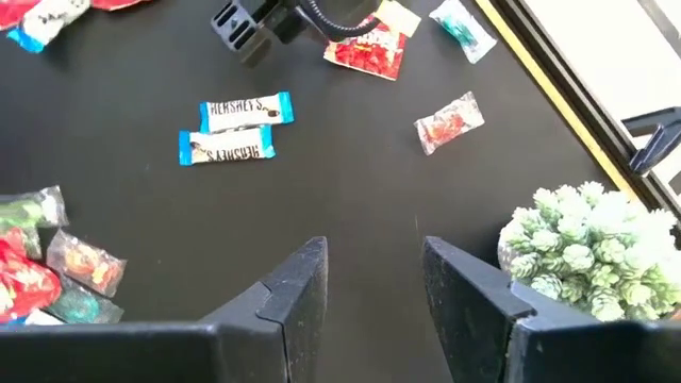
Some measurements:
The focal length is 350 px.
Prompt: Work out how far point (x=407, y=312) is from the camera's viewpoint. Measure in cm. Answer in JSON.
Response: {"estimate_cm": 37.1}

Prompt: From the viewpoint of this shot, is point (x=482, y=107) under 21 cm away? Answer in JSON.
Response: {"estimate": false}

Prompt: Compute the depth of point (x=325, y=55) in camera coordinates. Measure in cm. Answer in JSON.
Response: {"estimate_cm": 37.2}

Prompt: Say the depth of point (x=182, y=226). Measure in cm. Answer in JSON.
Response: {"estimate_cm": 34.4}

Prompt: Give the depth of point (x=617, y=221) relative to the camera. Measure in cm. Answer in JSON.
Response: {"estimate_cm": 27.4}

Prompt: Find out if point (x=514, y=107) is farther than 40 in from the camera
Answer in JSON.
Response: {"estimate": false}

